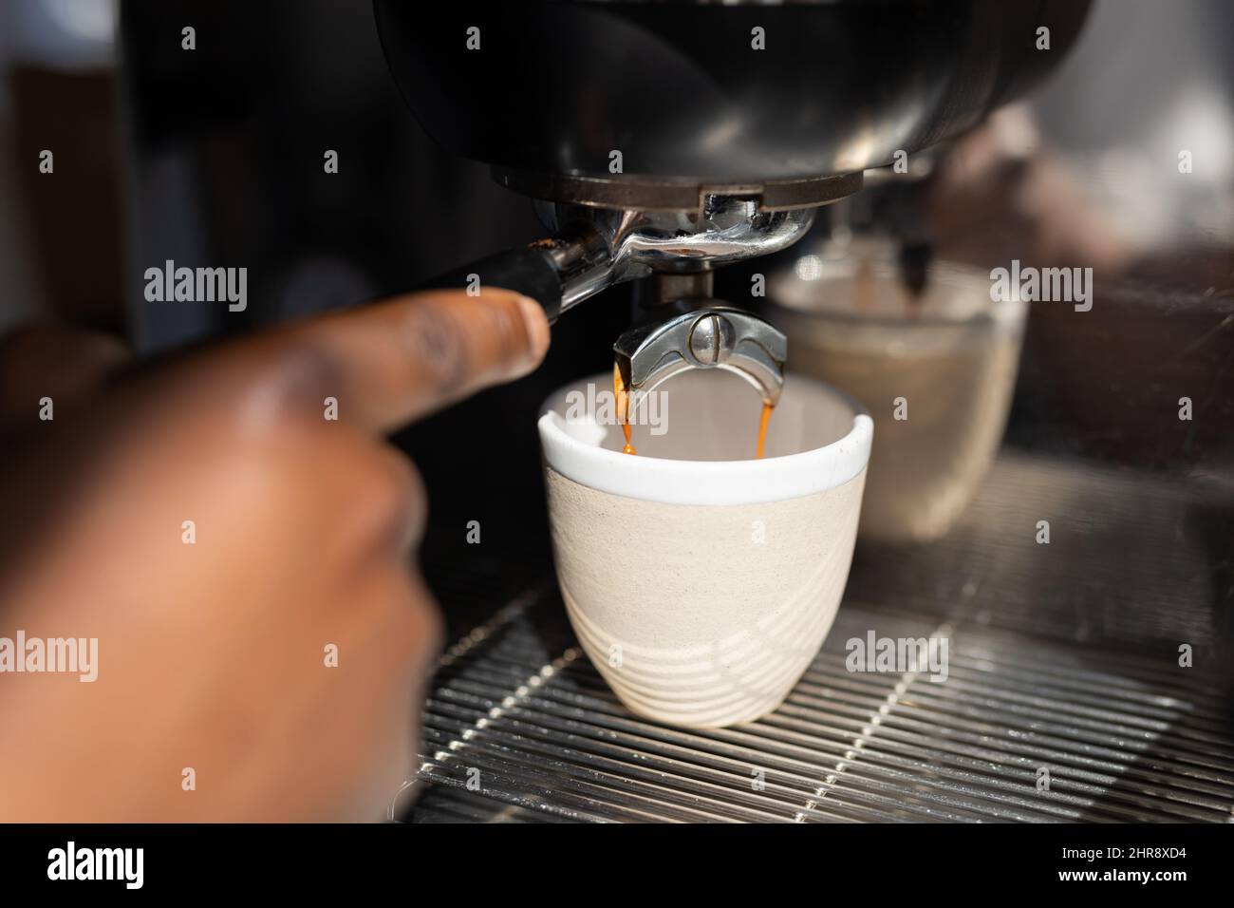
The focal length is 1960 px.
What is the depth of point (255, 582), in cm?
32.6
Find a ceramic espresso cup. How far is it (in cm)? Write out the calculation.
Position in the image: (704, 538)
Endpoints: (680, 723), (724, 374)
Apparent span = √((724 − 680)² + (723 − 374)²) = 352 px
Real span ≈ 8.2 cm
Distance = focal length × real span ÷ apparent span = 1960 × 8.2 ÷ 352 = 45.7 cm
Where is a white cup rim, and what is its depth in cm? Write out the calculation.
Position in the image: (707, 473)
Endpoints: (544, 459), (865, 466)
Apparent span = √((865 − 544)² + (466 − 459)²) = 321 px
Real span ≈ 7.2 cm
Distance = focal length × real span ÷ apparent span = 1960 × 7.2 ÷ 321 = 44.0 cm
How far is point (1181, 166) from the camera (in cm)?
47.2
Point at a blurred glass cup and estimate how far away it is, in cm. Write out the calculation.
Position in the image: (907, 378)
Endpoints: (850, 247), (963, 506)
Apparent span = √((963 − 850)² + (506 − 247)²) = 283 px
Real span ≈ 7.7 cm
Distance = focal length × real span ÷ apparent span = 1960 × 7.7 ÷ 283 = 53.3 cm
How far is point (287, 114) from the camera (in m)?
0.49
